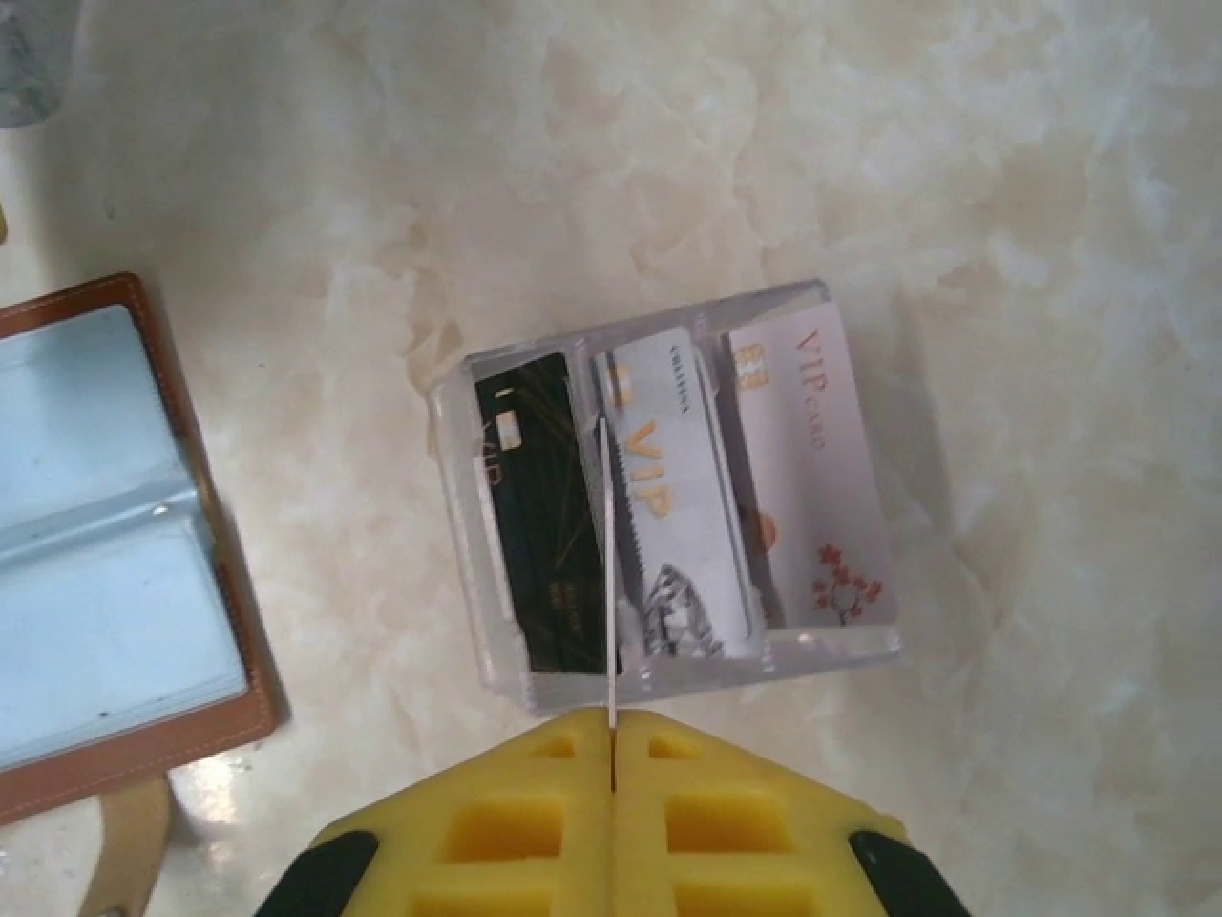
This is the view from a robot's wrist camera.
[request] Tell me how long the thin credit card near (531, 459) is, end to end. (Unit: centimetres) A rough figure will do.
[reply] In the real world, the longest dimension of the thin credit card near (531, 459) is about 9 cm.
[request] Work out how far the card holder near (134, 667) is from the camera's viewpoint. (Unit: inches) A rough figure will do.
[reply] The card holder near (134, 667) appears at a camera distance of 9 in.
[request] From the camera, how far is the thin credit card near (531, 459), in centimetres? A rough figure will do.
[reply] From the lens, the thin credit card near (531, 459) is about 22 cm away.
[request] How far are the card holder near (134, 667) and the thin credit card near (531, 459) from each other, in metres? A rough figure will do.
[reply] The real-world distance between the card holder near (134, 667) and the thin credit card near (531, 459) is approximately 0.14 m.
